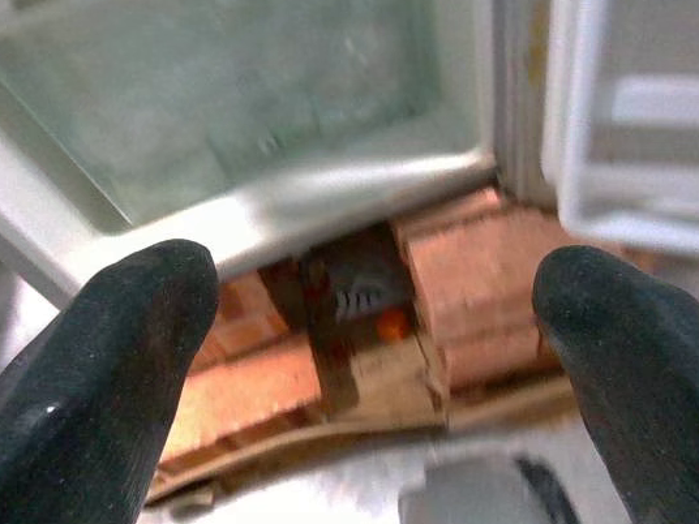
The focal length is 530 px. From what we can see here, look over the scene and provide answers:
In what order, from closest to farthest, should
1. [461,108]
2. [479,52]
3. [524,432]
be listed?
[479,52] < [461,108] < [524,432]

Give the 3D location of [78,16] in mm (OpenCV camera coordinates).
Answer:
(-205, -186, 388)

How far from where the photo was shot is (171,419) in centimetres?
9.0

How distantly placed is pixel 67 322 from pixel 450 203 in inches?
19.33

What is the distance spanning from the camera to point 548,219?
0.502 metres

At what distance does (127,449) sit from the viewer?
0.231 ft

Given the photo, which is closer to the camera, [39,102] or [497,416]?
[39,102]

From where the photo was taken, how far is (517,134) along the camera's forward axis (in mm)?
440

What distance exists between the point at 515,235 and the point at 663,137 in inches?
8.02

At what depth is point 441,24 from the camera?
470 mm

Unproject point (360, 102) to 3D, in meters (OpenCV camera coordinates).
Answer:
(0.011, -0.161, 0.527)

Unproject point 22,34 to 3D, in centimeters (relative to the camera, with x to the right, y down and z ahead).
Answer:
(-24.5, -17.1, 38.4)

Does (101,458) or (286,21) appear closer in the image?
(101,458)

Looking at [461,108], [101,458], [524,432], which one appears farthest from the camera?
[524,432]

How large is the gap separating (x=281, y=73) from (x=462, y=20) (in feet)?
0.545

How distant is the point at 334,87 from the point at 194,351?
0.449 m

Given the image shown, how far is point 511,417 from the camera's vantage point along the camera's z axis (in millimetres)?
587

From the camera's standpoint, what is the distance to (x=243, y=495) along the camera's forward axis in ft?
1.999

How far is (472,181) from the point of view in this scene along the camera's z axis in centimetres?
52.1

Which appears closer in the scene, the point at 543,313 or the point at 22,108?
the point at 543,313

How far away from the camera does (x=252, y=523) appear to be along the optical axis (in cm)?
59.0

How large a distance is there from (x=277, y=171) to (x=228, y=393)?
10.27 inches

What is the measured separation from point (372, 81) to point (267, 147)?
0.124 m
